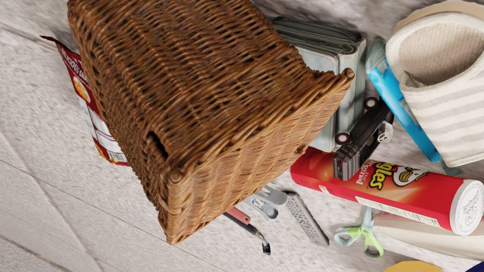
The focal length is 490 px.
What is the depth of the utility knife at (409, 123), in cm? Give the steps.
Opposite edges: (373, 41), (457, 175)
Real size parallel to the image plane ≈ 15.1 cm
Apparent size = sqrt((457 - 373)^2 + (175 - 41)^2) = 158 px
Depth = focal length * real size / apparent size = 490 * 15.1 / 158 = 46.8 cm
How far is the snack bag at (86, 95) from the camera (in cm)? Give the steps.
Opposite edges: (56, 39), (119, 164)
Real size parallel to the image plane ≈ 20.2 cm
Apparent size = sqrt((119 - 56)^2 + (164 - 39)^2) = 140 px
Depth = focal length * real size / apparent size = 490 * 20.2 / 140 = 70.7 cm
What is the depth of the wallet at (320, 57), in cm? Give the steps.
Opposite edges: (289, 17), (331, 151)
Real size parallel to the image plane ≈ 13.8 cm
Apparent size = sqrt((331 - 289)^2 + (151 - 17)^2) = 140 px
Depth = focal length * real size / apparent size = 490 * 13.8 / 140 = 48.3 cm
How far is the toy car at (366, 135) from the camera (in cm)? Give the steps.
Opposite edges: (333, 173), (392, 113)
Real size parallel to the image plane ≈ 8.0 cm
Apparent size = sqrt((392 - 333)^2 + (173 - 113)^2) = 84 px
Depth = focal length * real size / apparent size = 490 * 8.0 / 84 = 46.7 cm
